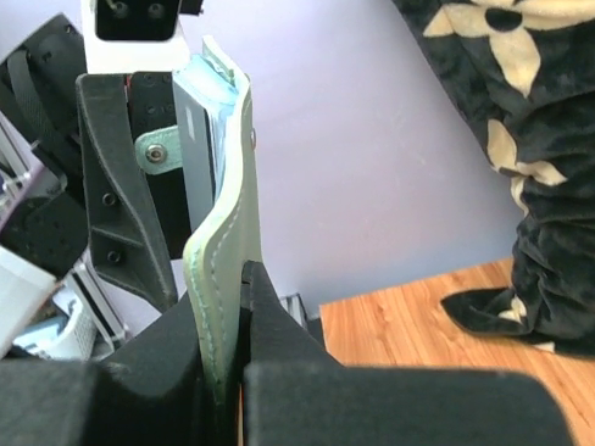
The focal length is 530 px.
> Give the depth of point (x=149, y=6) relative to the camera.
In this image, the depth of point (x=149, y=6) is roughly 25.0 cm.
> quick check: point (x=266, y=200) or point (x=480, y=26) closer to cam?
Between point (x=480, y=26) and point (x=266, y=200), the nearer to the camera turns out to be point (x=480, y=26).
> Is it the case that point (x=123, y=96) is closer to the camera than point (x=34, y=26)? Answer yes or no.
Yes
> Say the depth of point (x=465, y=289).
The distance between the lens and point (x=465, y=289) is 75.3 cm.
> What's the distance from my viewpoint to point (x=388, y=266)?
Point (x=388, y=266) has a depth from the camera of 81.6 cm.
